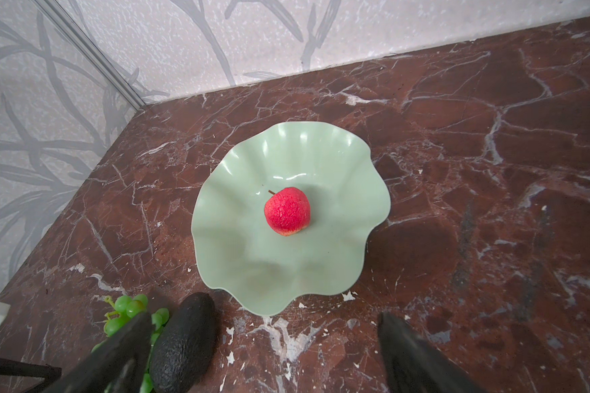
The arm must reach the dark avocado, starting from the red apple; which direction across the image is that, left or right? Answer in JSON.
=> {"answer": "left"}
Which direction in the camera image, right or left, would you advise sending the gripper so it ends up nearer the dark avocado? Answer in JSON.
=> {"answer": "left"}
